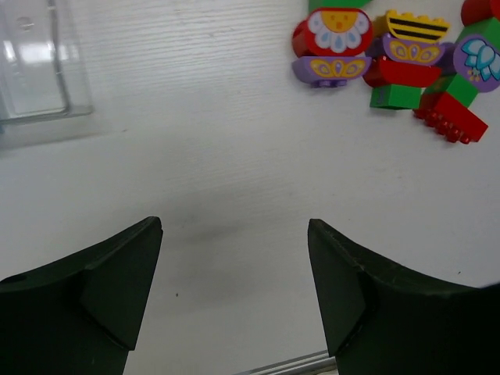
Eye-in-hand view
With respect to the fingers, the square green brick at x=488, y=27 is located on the right.
